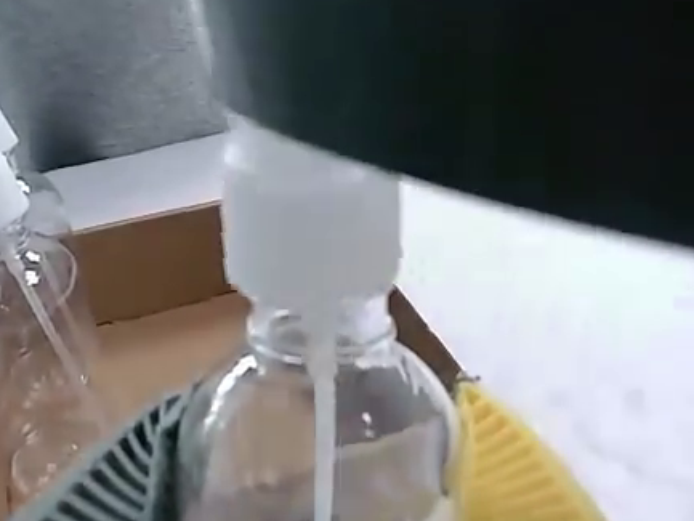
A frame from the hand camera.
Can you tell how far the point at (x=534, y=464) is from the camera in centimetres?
about 10.3 cm
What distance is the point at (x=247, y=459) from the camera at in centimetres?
about 10.0 cm
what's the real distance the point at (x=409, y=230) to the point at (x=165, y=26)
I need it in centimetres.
about 19.5 cm
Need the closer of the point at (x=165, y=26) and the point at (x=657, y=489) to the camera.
the point at (x=657, y=489)
